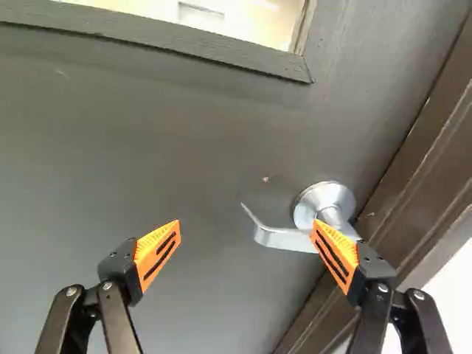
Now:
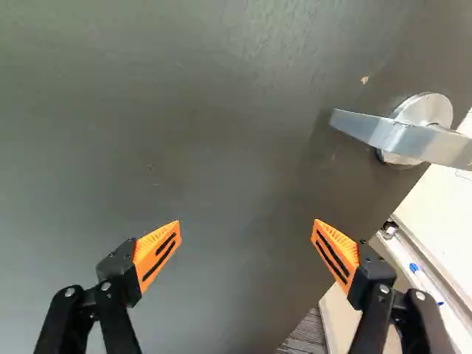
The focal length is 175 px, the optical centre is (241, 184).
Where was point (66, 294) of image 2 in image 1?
on the gripper
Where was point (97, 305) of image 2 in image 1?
on the gripper
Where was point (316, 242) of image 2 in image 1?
on the gripper
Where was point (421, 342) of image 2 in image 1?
on the gripper
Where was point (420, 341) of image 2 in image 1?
on the gripper
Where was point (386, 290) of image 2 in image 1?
on the gripper
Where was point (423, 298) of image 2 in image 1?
on the gripper
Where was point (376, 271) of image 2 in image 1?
on the gripper
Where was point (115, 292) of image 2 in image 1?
on the gripper
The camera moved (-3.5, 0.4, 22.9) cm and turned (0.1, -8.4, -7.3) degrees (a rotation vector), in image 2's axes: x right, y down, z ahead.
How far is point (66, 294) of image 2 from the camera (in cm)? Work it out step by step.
Match in image 1: it moves with the camera, so can't triangulate
Depth by eye ≈ 9.6 cm
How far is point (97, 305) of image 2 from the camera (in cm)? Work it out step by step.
Match in image 1: it moves with the camera, so can't triangulate
Depth by eye ≈ 9.3 cm
